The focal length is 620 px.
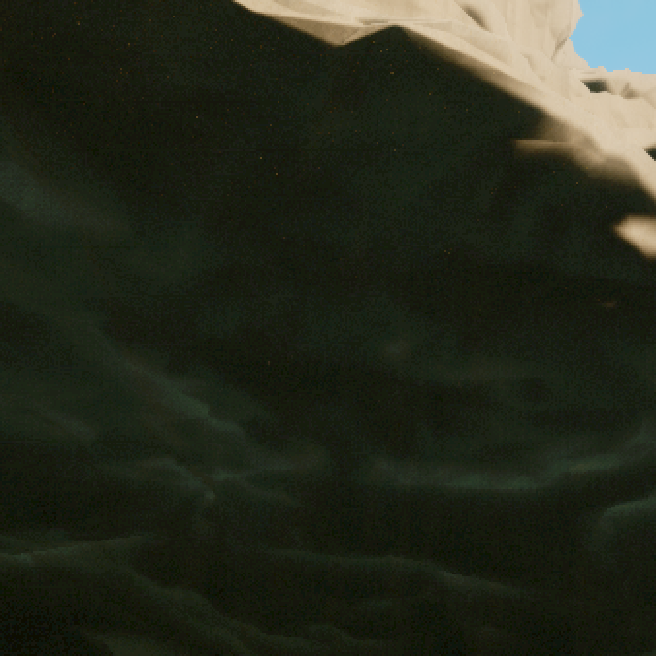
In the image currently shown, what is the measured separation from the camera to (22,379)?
313 inches

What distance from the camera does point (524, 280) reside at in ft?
20.0

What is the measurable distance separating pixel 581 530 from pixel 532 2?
1007 inches

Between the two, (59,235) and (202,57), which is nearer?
(202,57)

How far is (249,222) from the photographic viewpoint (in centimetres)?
582

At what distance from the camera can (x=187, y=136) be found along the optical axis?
17.2ft

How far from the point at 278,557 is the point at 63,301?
17.6 feet

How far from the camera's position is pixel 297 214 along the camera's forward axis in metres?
5.85

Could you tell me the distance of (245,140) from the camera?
17.6 feet

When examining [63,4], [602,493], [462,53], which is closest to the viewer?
[63,4]

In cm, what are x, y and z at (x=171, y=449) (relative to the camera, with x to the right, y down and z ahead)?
(-227, 169, 954)

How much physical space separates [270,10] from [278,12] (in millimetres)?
63

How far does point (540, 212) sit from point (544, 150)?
2.16 feet

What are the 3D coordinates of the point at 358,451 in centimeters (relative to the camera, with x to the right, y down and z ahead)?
(40, 149, 818)

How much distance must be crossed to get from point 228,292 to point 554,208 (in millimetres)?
3363

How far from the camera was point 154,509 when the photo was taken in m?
11.1

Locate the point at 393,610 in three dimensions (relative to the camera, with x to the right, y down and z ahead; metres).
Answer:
(1.04, 4.30, 10.43)

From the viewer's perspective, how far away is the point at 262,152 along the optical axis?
542 centimetres

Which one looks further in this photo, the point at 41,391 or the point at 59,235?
the point at 41,391

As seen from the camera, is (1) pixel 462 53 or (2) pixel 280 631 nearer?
(1) pixel 462 53

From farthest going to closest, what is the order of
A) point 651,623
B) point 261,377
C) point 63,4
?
point 651,623 → point 261,377 → point 63,4

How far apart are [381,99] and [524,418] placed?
426cm

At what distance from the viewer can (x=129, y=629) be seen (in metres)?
14.1
